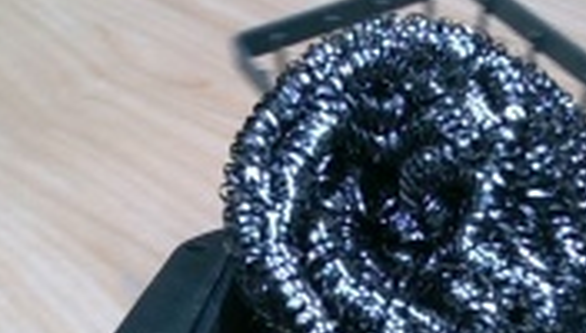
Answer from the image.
distance from camera to the coiled steel-wool scourer at 431,294:
0.08m
the spot at pixel 218,124 camera depth:
0.37m
sensor-to-spot at pixel 491,254 distance:
0.08m
